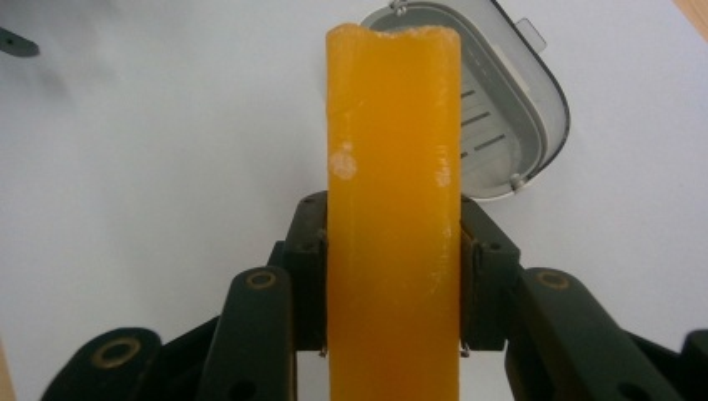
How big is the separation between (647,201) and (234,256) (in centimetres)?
26.6

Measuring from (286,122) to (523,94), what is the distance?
14.6 cm

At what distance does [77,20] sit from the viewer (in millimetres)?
261

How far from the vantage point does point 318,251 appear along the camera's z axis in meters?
0.077

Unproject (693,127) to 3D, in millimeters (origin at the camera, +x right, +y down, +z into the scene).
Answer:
(231, -49, 244)

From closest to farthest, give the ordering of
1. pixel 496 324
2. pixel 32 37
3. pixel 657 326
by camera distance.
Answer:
pixel 496 324 → pixel 657 326 → pixel 32 37

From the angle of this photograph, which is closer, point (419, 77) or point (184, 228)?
point (419, 77)

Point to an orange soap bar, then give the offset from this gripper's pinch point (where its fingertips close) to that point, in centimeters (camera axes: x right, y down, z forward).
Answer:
[393, 208], offset (0.0, -0.5, -3.2)

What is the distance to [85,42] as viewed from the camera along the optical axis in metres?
0.257

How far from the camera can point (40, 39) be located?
0.845 feet

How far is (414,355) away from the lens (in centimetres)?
8.0

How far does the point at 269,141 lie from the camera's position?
0.790 ft

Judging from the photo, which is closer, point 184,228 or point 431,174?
point 431,174

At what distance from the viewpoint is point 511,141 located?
0.207 m

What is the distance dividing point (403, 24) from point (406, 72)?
155mm

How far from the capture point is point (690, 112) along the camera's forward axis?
0.810 feet

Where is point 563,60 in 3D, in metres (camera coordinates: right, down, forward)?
(0.149, -0.098, 0.255)

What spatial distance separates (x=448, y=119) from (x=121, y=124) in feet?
0.799

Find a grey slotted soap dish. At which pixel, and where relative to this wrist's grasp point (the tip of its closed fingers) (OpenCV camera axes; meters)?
(501,107), offset (0.078, -0.061, 0.100)
